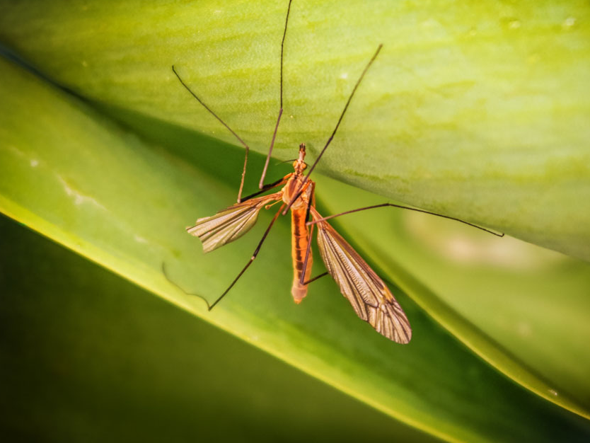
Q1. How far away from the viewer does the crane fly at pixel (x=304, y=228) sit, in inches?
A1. 2.5 inches

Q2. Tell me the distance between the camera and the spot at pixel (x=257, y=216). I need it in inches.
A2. 2.4 inches

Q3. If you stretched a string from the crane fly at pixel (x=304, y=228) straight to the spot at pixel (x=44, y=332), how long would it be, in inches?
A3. 1.2 inches

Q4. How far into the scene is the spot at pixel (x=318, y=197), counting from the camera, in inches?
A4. 2.6 inches

